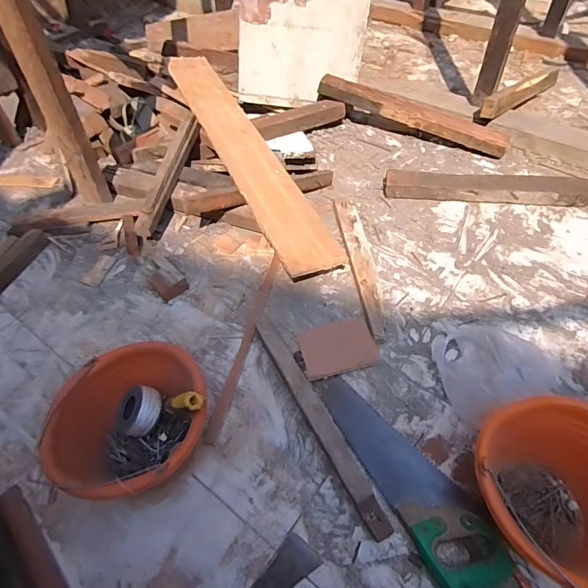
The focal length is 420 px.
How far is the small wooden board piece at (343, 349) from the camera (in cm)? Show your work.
Opposite edges: (302, 357), (373, 338)
Actual size ≈ 16.1 cm
Size in pixels = sqrt((373 - 302)^2 + (357 - 338)^2) = 73 px
Distance from the camera = focal length * actual size / size in pixels = 420 * 16.1 / 73 = 92.6 cm
